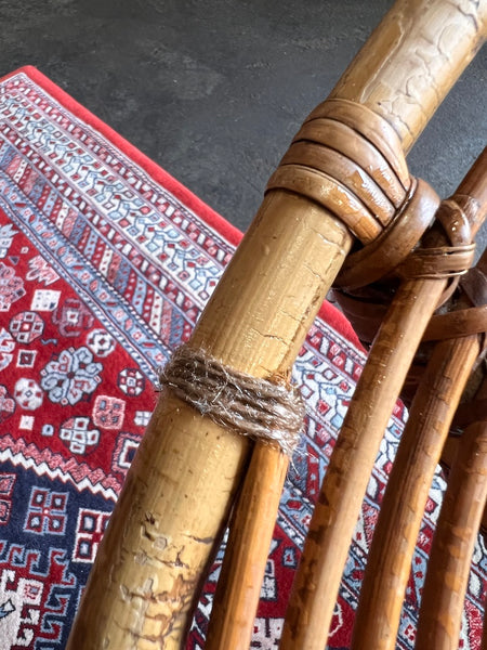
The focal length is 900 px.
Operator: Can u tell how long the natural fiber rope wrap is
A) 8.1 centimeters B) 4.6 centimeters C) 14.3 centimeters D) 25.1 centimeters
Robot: B
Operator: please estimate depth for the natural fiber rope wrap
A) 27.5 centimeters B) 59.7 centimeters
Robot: A
